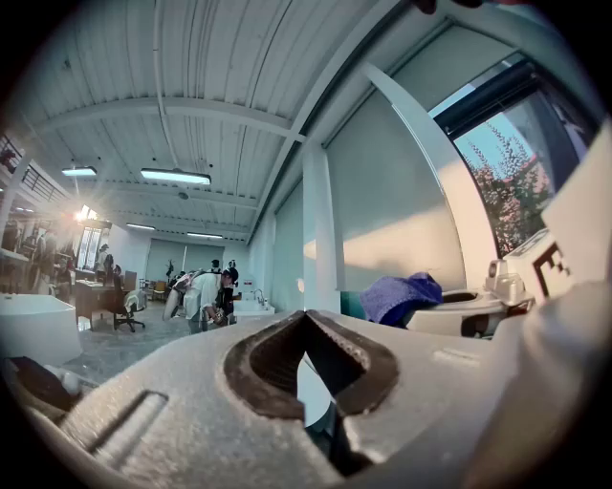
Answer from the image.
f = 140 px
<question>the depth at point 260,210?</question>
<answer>3.09 m</answer>
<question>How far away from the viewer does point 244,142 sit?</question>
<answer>1.65 m</answer>
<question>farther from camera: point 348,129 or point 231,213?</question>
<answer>point 231,213</answer>
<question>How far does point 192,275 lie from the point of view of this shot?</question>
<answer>1.58 m</answer>
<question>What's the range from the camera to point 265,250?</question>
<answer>2.70 m</answer>
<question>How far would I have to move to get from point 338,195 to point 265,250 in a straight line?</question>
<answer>1.96 m</answer>
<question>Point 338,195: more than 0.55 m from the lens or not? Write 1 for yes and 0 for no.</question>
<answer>1</answer>
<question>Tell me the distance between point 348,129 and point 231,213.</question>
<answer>3.41 m</answer>
